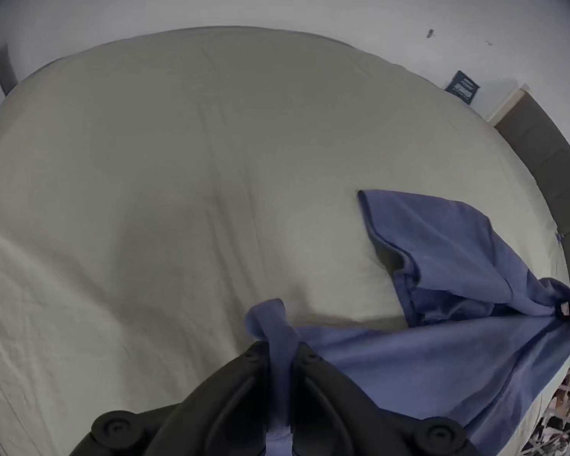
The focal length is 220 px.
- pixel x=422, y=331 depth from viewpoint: 12.4 cm
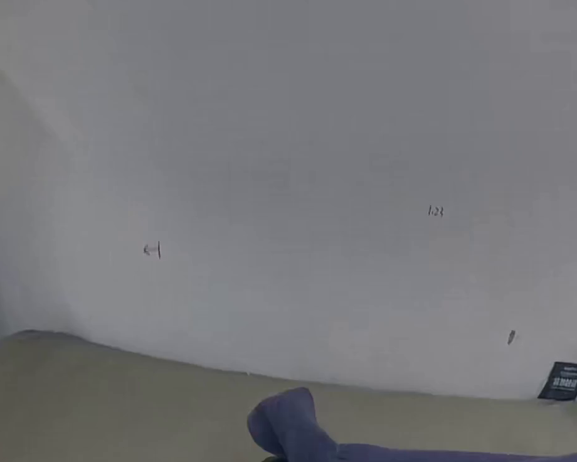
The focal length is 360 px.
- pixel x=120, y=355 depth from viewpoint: 80.2 cm
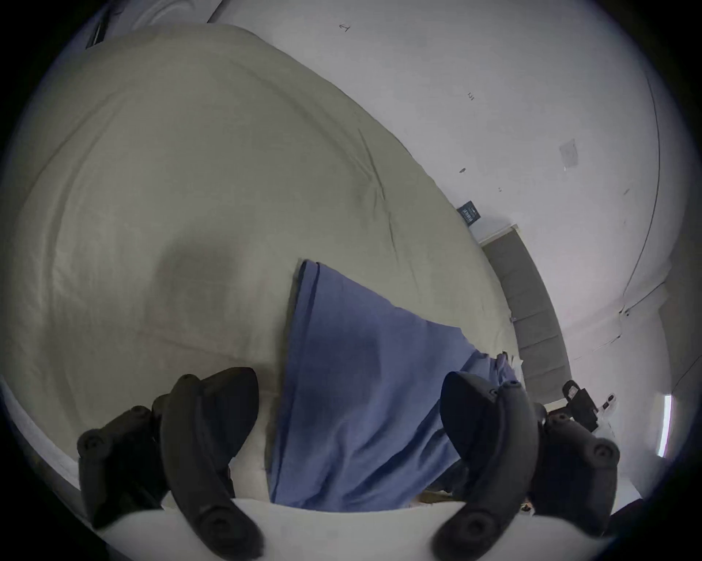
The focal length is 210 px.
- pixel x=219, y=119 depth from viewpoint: 14.4 cm
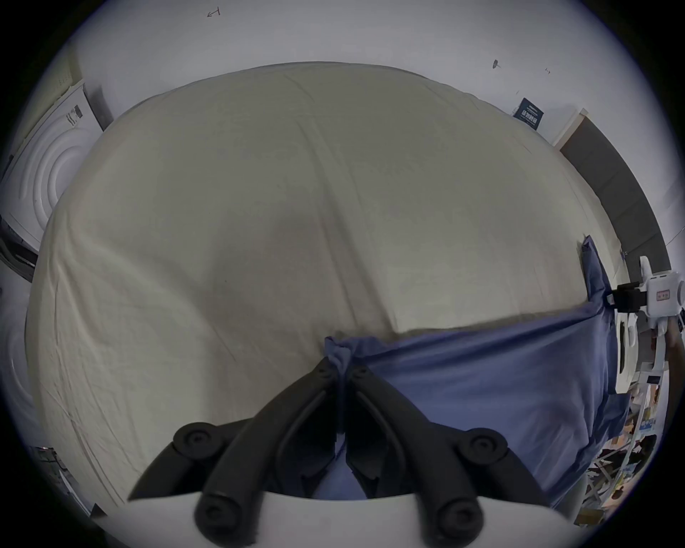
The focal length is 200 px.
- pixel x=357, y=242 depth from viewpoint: 13.8 cm
